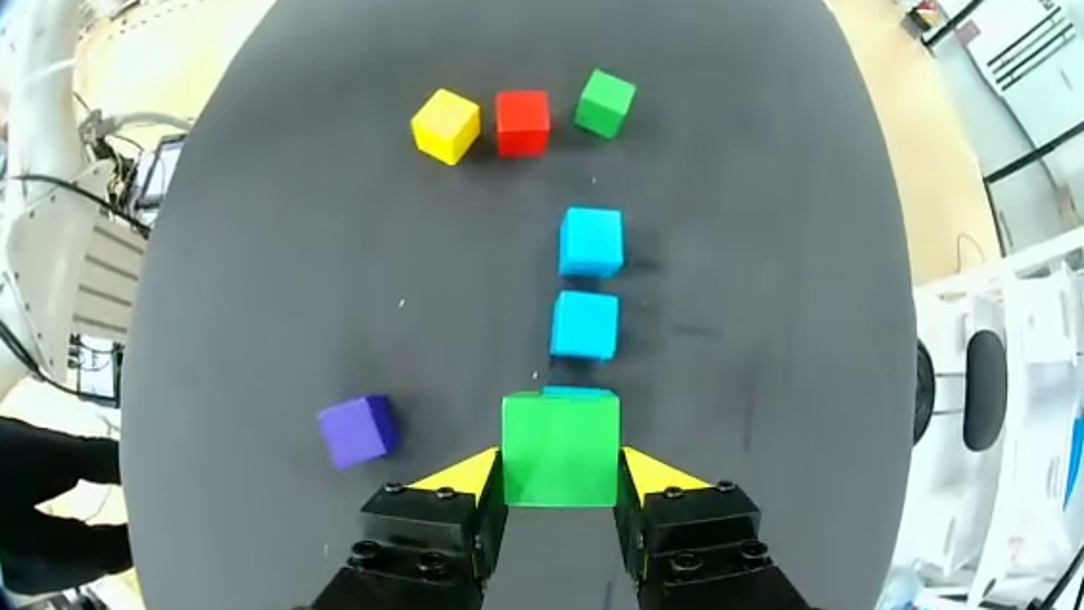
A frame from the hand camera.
(1) Estimate the green cube at [559, 436]'s real width, not how big it looks in the image.
Solution: around 3.0 centimetres
(2) Which of the yellow cube at [449, 119] or the green cube at [559, 436] is the shorter distance from the camera?
Solution: the green cube
(3) Need the closer of the blue cube at [589, 242] and the purple cube at [359, 430] to the camera.
Solution: the purple cube
